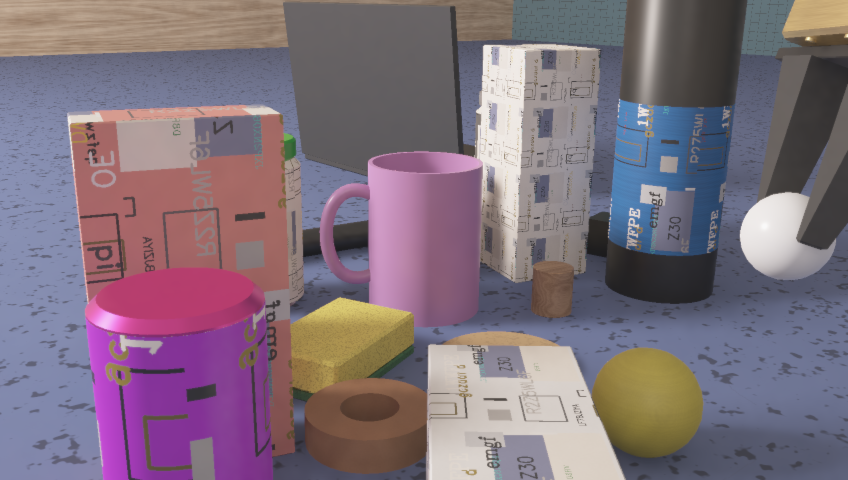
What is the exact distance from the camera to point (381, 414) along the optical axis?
0.46 m

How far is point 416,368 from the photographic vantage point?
53.5 centimetres

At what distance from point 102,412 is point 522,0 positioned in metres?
4.62

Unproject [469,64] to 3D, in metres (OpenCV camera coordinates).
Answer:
(0.163, -0.627, 2.948)

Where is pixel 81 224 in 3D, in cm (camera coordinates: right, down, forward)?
(-14.9, -0.7, 36.0)

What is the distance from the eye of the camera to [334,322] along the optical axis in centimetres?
53.0

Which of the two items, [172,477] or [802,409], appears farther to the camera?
[802,409]

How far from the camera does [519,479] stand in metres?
0.27

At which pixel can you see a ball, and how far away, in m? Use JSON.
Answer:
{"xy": [648, 402], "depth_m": 0.406}

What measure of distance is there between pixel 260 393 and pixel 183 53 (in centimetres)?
321.0

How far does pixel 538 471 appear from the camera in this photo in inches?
10.95

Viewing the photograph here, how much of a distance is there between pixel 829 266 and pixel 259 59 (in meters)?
2.58

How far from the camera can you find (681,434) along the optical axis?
41.0 centimetres

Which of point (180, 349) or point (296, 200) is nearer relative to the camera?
point (180, 349)

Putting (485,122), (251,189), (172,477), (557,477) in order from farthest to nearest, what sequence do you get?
1. (485,122)
2. (251,189)
3. (172,477)
4. (557,477)

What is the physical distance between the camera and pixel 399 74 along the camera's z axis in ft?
3.22

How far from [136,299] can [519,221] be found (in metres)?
0.42

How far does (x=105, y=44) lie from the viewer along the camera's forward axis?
10.658ft
